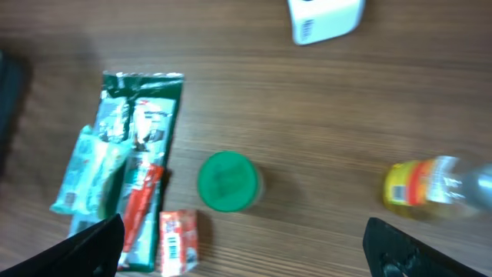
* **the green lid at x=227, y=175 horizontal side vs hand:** left
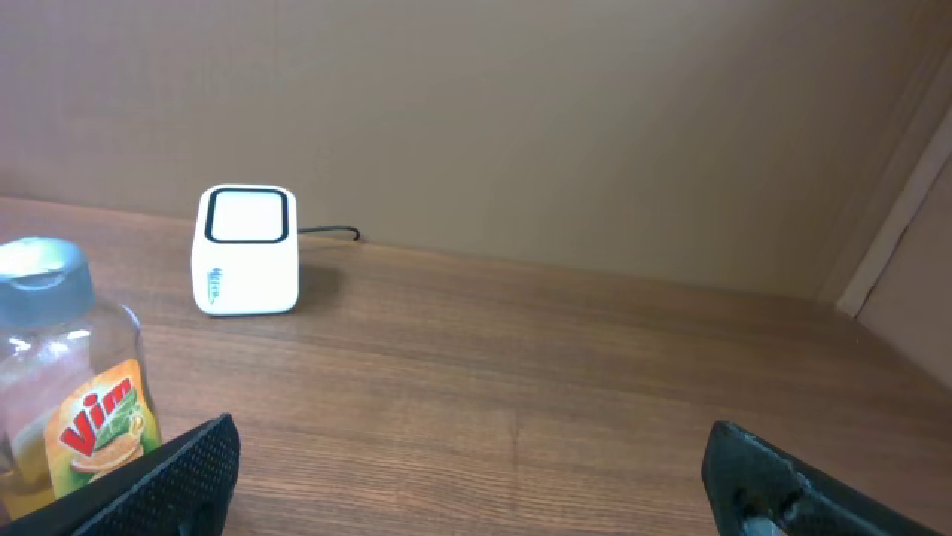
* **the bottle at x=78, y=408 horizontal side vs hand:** left
